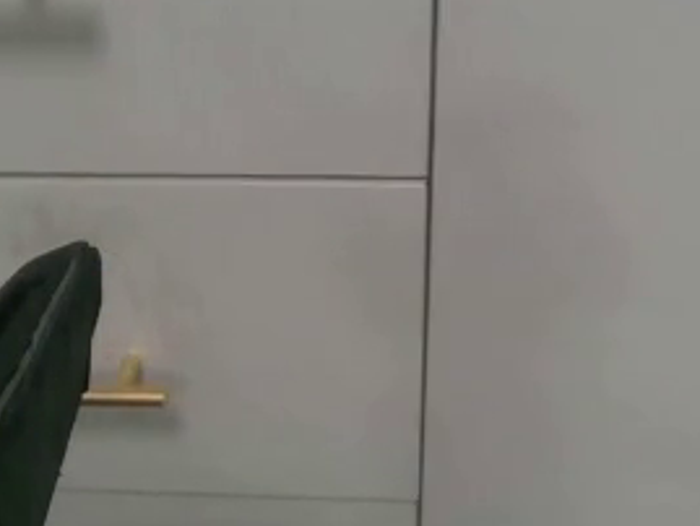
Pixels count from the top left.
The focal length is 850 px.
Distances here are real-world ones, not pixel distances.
Tell me the distance between the spot at pixel x=344, y=29 and the spot at pixel x=81, y=470. A rough figure will do. -> 31 centimeters
Which is the closer of the two, the spot at pixel x=313, y=24 or the spot at pixel x=381, y=253? -> the spot at pixel x=313, y=24
Camera distance of the spot at pixel x=334, y=298? A rough figure will do. -> 40 centimeters
Which is farther from the spot the photo was taken from, the spot at pixel x=81, y=470 or the spot at pixel x=344, y=29? -> the spot at pixel x=81, y=470
ok so the spot at pixel x=331, y=428 and the spot at pixel x=300, y=128, which one is further away from the camera in this shot -> the spot at pixel x=331, y=428
